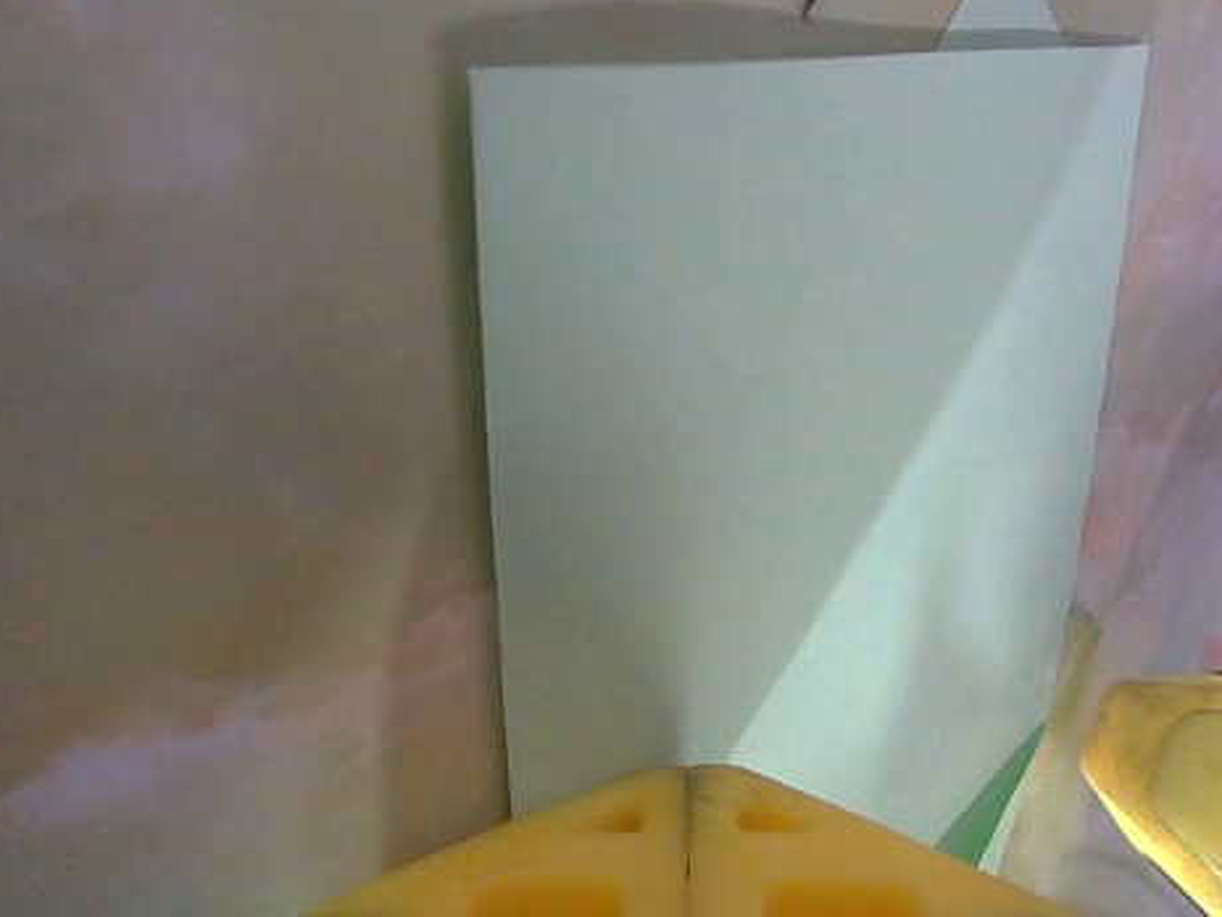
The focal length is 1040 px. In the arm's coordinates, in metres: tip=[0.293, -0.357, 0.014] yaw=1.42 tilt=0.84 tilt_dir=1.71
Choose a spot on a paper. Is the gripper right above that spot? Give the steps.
Paper: pixel (796, 299)
Where the gripper would land: (688, 755)
Error right in the image ≈ 0.011 m
Error up in the image ≈ 0.041 m
Image right, in the arm's axes = (cos(yaw), sin(yaw)) = (cos(1.42), sin(1.42)) = (0.150, 0.989)
Image up, in the arm's axes = (-sin(yaw), cos(yaw)) = (-0.989, 0.150)
Move = error right × image right + error up × image up = 0.011 × (0.150, 0.989) + 0.041 × (-0.989, 0.150) = (-0.039, 0.017) m
Goal = tip + move = (0.293, -0.357) + (-0.039, 0.017) = (0.254, -0.340) m
Length of the move = √((-0.039)² + 0.017²) = 0.043 m
Lined up (within 0.02 m)? 0.043 ≥ 0.02, so no
